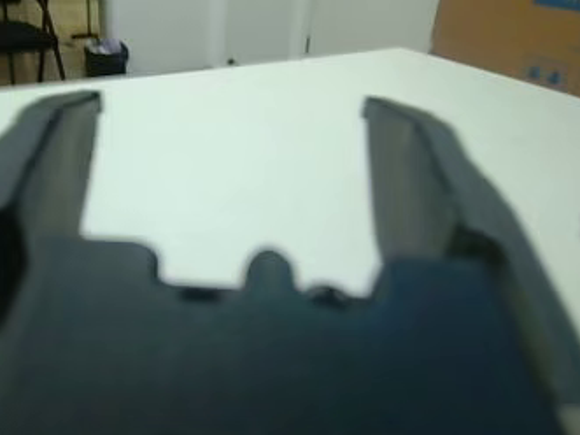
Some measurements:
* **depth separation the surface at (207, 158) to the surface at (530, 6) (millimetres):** 565
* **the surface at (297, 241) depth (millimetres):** 370
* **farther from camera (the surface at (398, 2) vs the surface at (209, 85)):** surface at (398, 2)
